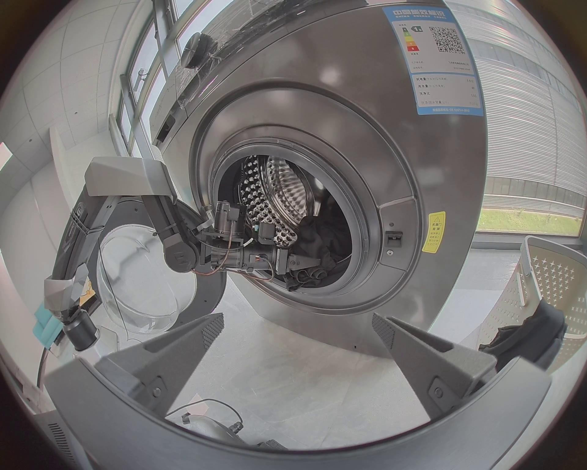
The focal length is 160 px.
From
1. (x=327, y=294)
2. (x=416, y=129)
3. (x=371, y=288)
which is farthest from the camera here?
(x=327, y=294)

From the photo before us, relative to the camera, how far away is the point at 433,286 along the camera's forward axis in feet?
0.581

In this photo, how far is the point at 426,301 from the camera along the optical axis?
0.196 meters

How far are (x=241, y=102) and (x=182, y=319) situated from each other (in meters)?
0.547

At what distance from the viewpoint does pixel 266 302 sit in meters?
0.498

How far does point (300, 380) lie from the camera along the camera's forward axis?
0.404 metres

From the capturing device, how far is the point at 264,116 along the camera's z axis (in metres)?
0.165

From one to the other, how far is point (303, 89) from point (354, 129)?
6.7 centimetres

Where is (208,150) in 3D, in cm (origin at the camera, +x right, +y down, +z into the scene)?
(-15.3, -14.9, 24.2)

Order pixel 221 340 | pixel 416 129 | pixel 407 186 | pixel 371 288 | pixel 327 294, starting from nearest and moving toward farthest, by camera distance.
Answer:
pixel 416 129 → pixel 407 186 → pixel 371 288 → pixel 327 294 → pixel 221 340

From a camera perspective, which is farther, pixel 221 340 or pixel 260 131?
pixel 221 340

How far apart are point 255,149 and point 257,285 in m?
0.366

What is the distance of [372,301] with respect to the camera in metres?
0.259

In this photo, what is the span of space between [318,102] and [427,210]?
158 millimetres

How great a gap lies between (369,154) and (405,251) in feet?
0.423

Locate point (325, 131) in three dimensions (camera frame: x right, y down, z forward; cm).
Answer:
(3.3, -10.8, 14.8)

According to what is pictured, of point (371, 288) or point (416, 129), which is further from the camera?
point (371, 288)

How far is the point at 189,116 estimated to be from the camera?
203mm

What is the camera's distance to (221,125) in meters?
0.198

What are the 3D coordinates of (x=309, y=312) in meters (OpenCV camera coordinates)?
(0.039, 0.202, 0.386)

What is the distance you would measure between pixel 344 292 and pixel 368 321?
0.328ft

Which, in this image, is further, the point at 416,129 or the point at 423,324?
the point at 423,324

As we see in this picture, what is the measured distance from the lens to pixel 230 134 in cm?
20.4
